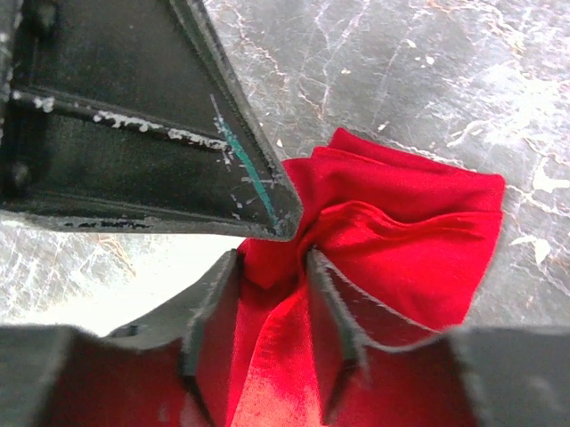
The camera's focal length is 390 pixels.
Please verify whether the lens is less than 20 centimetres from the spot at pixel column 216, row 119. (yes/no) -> yes
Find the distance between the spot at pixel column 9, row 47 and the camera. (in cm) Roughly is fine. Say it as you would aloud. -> six centimetres
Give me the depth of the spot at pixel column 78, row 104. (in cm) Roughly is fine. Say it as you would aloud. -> seven centimetres
